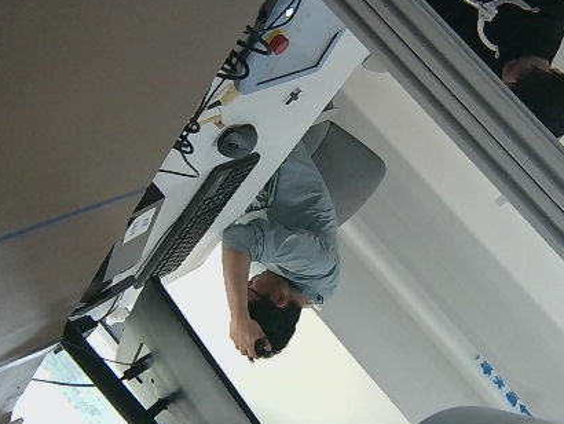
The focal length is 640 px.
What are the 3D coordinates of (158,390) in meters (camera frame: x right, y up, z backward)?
(-0.236, -0.345, -1.258)

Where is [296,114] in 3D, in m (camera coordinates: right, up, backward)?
(0.032, 0.208, -1.378)

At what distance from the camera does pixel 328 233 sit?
6.262 feet

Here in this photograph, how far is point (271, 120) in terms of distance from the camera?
50.98 inches

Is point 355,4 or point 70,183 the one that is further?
point 70,183

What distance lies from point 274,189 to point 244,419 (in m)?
0.980

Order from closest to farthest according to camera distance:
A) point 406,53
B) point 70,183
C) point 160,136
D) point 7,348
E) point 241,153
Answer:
1. point 406,53
2. point 70,183
3. point 160,136
4. point 7,348
5. point 241,153

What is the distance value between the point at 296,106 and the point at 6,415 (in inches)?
32.89

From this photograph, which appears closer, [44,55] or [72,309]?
[44,55]

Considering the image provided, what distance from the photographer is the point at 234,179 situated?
1.380 metres

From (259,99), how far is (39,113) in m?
0.635

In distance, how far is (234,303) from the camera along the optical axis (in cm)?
177.2

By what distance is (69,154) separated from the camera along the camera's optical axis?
654 mm

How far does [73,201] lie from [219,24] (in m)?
0.264

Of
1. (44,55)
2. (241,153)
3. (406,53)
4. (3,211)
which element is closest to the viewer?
(44,55)

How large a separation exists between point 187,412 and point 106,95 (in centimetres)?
75.2

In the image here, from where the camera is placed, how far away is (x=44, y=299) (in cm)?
93.2

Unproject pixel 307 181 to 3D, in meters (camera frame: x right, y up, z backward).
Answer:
(0.078, 0.094, -1.954)

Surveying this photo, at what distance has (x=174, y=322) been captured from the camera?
3.531ft

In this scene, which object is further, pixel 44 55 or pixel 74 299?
pixel 74 299

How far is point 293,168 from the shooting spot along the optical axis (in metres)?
1.947

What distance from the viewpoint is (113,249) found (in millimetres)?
1065

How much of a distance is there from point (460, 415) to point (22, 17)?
0.392 m
